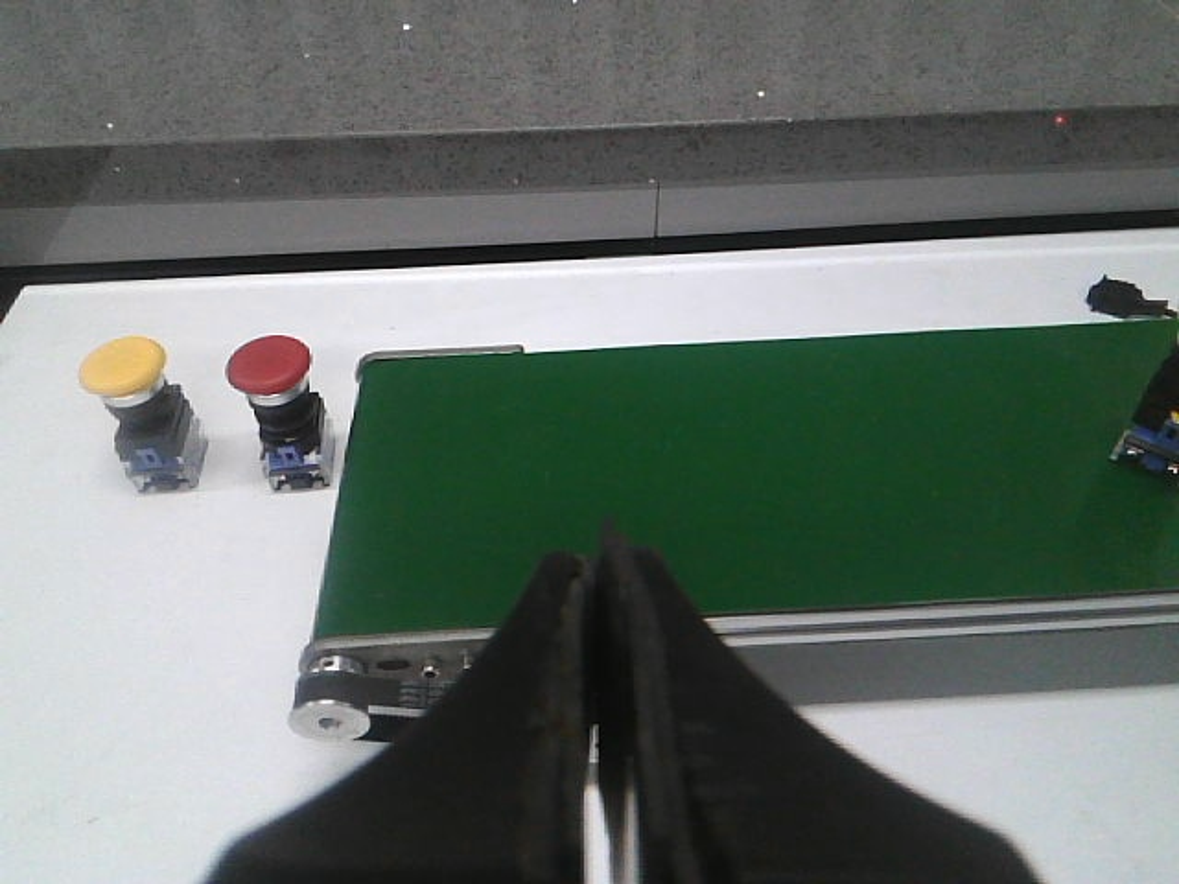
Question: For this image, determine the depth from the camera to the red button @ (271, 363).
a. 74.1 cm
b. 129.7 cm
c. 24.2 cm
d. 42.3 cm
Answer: d. 42.3 cm

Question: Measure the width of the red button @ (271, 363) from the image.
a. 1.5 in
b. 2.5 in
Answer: a. 1.5 in

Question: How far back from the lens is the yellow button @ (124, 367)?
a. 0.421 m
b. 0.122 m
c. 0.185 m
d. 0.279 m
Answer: a. 0.421 m

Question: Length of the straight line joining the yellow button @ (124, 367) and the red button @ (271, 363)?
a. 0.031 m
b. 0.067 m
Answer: b. 0.067 m

